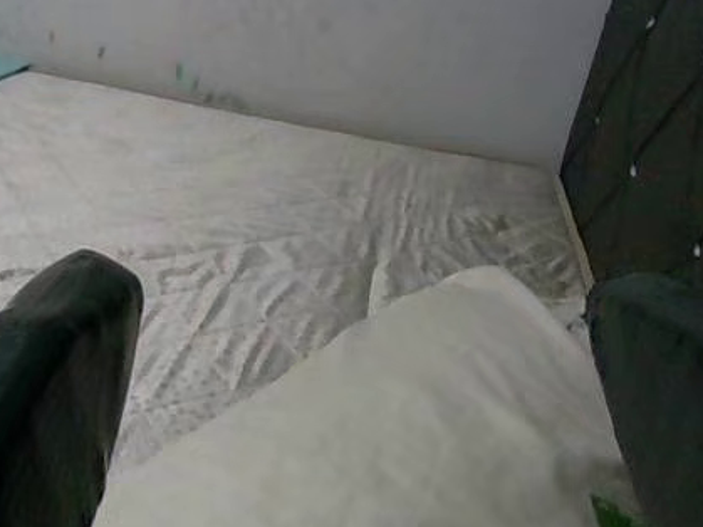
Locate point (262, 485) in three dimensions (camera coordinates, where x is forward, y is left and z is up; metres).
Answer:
(0.412, 0.053, -0.133)

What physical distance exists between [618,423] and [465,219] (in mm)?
1031

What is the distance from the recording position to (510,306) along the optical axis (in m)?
0.635

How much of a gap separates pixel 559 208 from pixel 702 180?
0.462 m

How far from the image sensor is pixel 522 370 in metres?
0.527

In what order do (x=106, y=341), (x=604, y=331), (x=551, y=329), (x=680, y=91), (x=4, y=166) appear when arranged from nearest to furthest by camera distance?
(x=106, y=341) < (x=604, y=331) < (x=551, y=329) < (x=680, y=91) < (x=4, y=166)

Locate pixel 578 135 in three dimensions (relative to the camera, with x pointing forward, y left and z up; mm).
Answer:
(1259, -405, 230)

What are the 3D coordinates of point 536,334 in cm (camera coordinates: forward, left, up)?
(57.9, -15.2, -5.9)

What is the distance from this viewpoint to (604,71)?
1.173 metres

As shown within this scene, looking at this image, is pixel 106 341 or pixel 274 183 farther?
pixel 274 183

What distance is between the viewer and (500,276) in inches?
28.03

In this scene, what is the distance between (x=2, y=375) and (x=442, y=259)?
3.105 ft

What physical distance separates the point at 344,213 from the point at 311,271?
18.7 centimetres

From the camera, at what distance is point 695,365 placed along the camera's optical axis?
7.7 cm

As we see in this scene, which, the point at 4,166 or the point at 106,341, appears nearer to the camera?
the point at 106,341

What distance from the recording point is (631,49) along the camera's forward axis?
3.484 feet

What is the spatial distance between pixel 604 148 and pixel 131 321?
109.5 centimetres

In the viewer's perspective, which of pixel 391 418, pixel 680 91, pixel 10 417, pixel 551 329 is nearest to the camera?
pixel 10 417

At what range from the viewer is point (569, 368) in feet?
1.779

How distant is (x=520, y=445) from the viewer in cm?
45.1

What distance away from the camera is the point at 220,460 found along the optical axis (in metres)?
0.439

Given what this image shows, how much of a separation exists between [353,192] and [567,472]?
76.0 cm

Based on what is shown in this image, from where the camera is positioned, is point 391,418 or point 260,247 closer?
point 391,418
